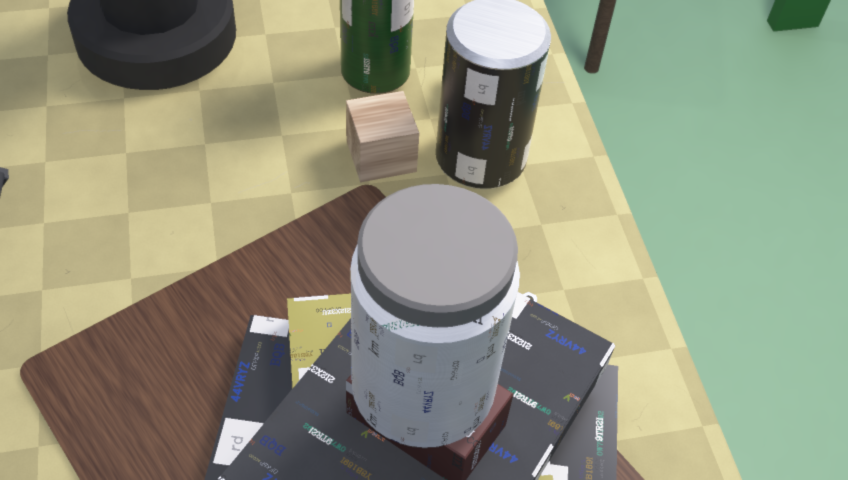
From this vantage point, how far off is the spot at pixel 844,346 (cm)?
156 cm
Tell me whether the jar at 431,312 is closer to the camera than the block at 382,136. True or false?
true
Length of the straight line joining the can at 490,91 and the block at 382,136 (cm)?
9 cm
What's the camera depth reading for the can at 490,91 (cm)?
64 cm
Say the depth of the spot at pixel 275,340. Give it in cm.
62 cm
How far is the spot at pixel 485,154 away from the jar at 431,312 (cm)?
30 cm
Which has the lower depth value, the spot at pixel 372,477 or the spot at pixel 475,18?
the spot at pixel 372,477
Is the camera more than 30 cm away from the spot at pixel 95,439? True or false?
true
